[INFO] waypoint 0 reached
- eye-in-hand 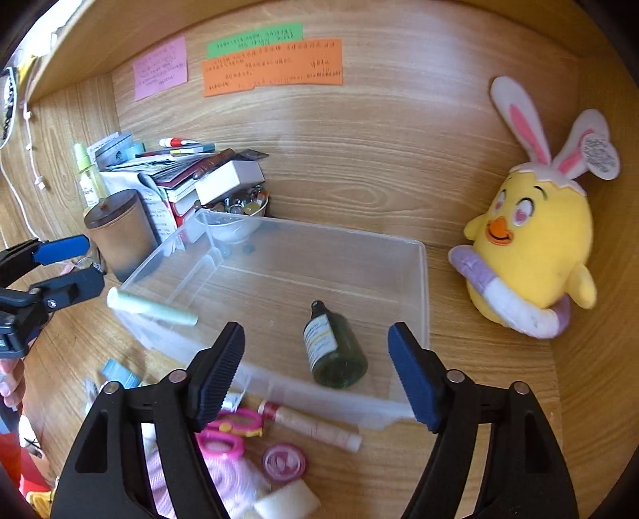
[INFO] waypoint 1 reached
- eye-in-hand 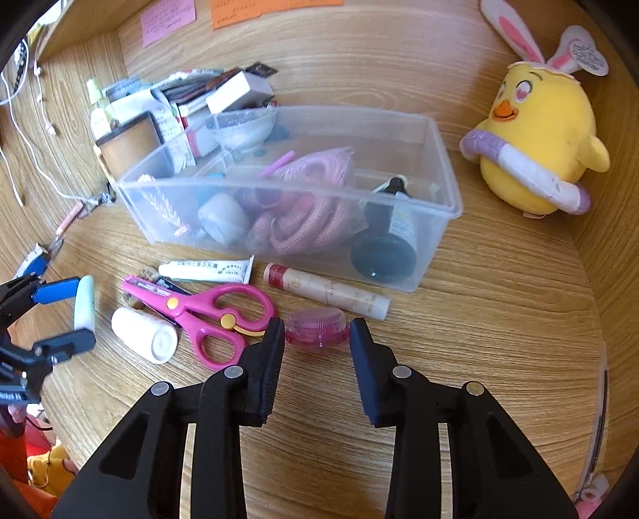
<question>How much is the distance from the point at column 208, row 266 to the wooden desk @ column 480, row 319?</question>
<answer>~0.195 meters</answer>
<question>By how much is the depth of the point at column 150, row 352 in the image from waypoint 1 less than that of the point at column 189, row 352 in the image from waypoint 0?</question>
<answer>0.031 meters</answer>
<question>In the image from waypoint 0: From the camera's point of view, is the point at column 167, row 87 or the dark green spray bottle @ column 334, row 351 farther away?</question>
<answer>The point at column 167, row 87</answer>
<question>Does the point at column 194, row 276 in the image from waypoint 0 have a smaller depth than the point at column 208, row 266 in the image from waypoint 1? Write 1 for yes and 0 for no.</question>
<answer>0</answer>
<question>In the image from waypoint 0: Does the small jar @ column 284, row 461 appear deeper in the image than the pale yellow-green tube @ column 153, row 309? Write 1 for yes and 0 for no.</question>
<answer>0</answer>
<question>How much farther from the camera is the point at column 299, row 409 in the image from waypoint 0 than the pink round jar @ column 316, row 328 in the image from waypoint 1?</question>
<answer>0.045 meters</answer>
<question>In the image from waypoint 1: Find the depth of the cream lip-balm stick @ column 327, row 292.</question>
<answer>~0.149 meters</answer>
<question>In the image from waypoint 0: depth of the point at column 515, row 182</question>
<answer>~0.175 meters</answer>
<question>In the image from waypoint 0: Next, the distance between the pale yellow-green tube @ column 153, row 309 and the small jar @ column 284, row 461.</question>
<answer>~0.168 meters</answer>
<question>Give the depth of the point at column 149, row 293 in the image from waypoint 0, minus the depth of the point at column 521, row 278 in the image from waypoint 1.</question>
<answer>0.058 meters</answer>
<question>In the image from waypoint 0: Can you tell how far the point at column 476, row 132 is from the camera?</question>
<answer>~0.217 meters</answer>
